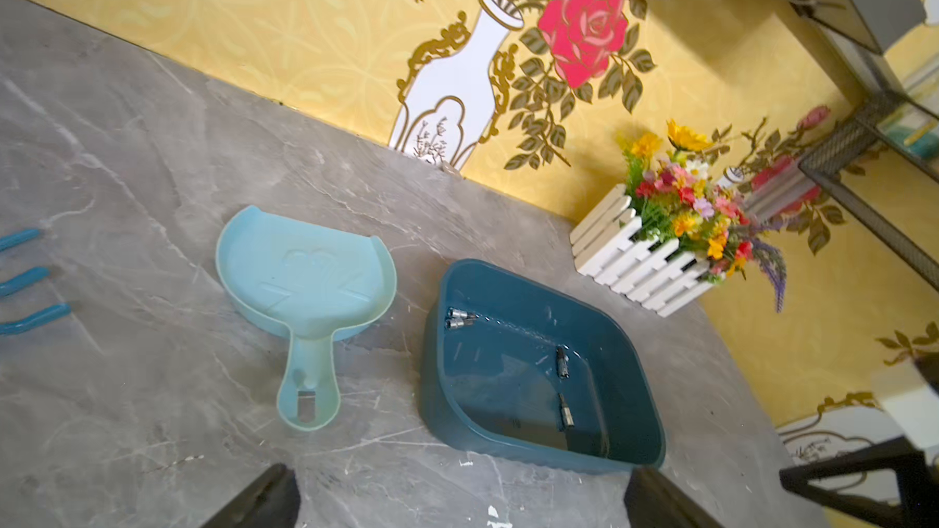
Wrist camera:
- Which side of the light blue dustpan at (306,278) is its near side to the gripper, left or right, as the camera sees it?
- Right.
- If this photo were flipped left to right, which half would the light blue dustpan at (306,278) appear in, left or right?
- Right.
